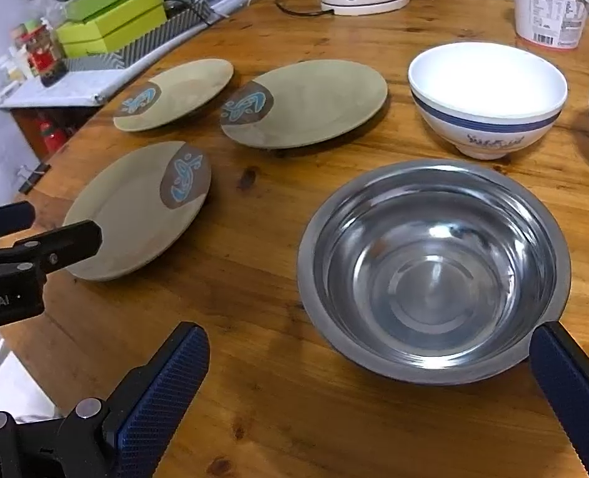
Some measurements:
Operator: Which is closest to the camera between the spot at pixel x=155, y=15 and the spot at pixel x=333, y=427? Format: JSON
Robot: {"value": "spot at pixel x=333, y=427"}
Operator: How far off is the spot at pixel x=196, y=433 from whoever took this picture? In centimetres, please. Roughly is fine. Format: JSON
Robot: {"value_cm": 18}
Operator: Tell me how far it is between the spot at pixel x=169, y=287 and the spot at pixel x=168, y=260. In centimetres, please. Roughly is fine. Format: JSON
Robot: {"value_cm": 2}
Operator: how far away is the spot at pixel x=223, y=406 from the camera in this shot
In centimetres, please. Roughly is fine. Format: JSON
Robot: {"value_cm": 18}
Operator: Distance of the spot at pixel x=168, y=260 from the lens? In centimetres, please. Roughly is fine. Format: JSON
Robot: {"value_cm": 26}
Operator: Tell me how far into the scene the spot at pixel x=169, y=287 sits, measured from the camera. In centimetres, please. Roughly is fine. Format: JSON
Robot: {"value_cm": 24}
